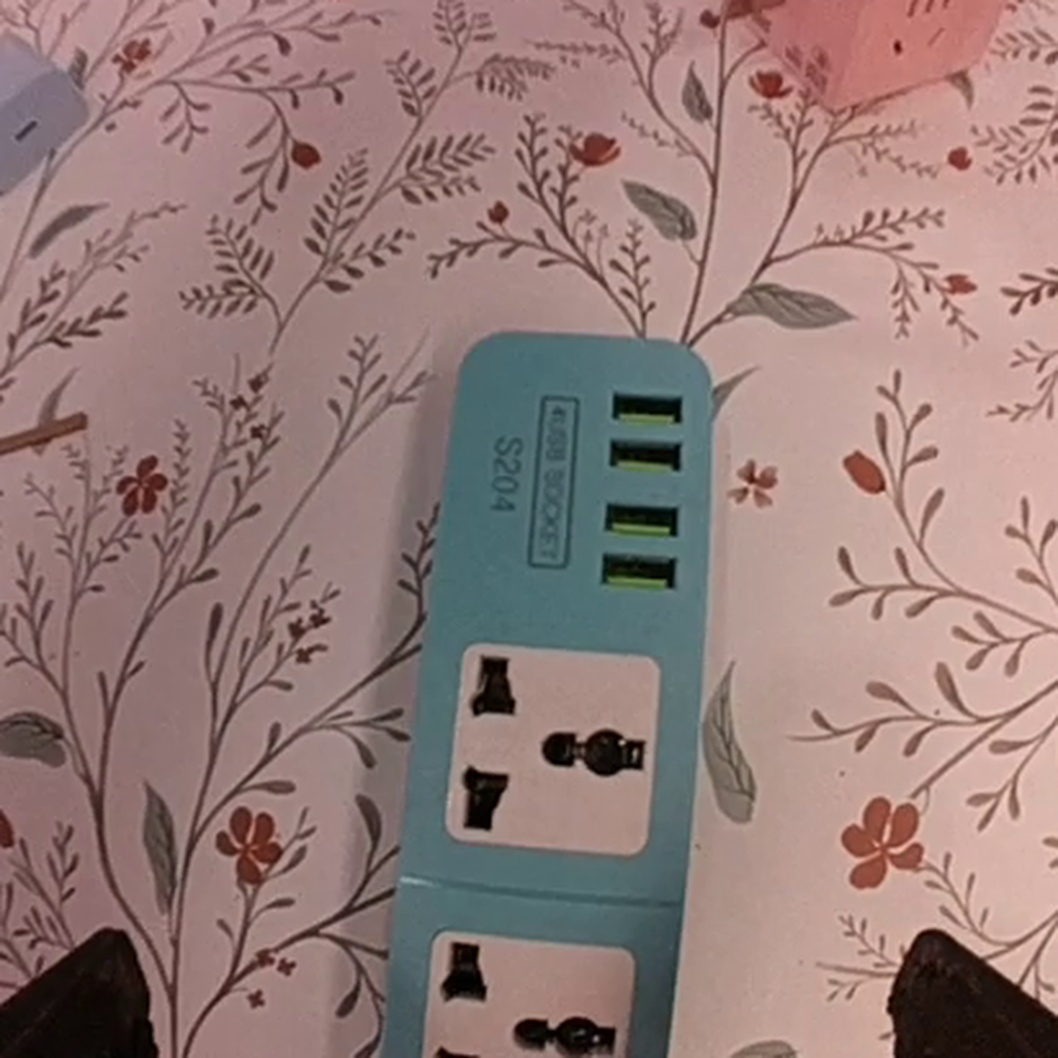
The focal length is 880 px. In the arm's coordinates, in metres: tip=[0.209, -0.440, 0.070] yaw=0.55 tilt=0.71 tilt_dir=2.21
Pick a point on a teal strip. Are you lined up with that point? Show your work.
Teal strip: pixel (552, 791)
Spot straight below the gripper: (539, 935)
Error right in the image ~ 0.002 m
Error up in the image ~ 0.025 m
Image right, in the arm's axes = (cos(yaw), sin(yaw)) = (cos(0.55), sin(0.55)) = (0.853, 0.523)
Image up, in the arm's axes = (-sin(yaw), cos(yaw)) = (-0.523, 0.853)
Move = error right * image right + error up * image up = 0.002 * (0.853, 0.523) + 0.025 * (-0.523, 0.853) = (-0.011, 0.022) m
New position = tip + move = (0.209, -0.440) + (-0.011, 0.022) = (0.198, -0.418) m
Length of the move = sqrt((-0.011)**2 + 0.022**2) = 0.025 m
Lined up (within 0.02 m)? 0.025 >= 0.02, so no
